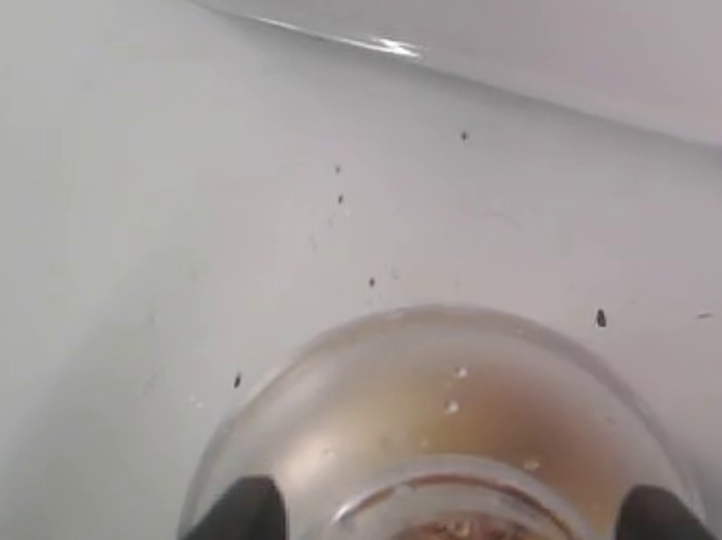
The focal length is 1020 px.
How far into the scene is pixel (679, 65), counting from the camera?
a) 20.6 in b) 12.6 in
b)
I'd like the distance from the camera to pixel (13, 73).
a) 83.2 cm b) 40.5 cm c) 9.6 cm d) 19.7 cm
b)
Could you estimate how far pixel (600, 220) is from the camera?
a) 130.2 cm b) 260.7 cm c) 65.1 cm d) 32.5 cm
d)
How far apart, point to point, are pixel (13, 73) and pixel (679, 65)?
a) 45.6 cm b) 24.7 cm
b)
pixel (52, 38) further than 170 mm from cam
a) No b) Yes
b)
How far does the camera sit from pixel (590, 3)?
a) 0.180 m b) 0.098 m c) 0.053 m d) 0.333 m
d)
